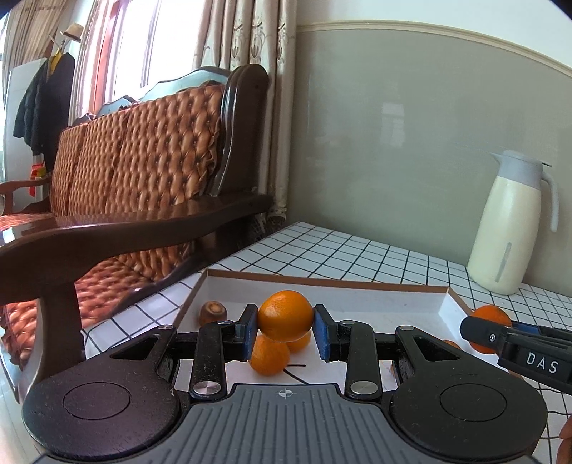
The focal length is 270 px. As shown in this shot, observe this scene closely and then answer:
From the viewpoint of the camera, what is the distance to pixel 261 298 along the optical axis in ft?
1.06

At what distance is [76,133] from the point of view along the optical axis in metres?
1.00

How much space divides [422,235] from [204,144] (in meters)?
0.55

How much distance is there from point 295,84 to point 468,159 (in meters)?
0.47

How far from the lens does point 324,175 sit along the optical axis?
2.144 feet

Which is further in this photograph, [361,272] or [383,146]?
[383,146]

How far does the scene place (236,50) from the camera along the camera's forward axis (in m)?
0.57

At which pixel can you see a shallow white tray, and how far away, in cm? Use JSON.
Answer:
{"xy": [358, 298], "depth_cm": 32.2}

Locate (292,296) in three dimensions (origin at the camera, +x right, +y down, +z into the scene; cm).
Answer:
(0.3, 2.6, 14.0)

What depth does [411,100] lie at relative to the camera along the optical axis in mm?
494

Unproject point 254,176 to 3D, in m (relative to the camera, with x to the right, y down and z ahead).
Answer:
(-0.082, -0.183, 0.673)

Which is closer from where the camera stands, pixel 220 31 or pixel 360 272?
pixel 360 272

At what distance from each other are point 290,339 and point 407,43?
2.228ft

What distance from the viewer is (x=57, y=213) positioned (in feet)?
3.55

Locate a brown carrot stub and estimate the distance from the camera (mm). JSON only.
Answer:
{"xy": [213, 312], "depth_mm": 266}

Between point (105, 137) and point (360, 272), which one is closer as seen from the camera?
point (360, 272)

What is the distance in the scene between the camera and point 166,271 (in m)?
0.62

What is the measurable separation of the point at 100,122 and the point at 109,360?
3.989 feet

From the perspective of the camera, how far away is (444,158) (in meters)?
0.50
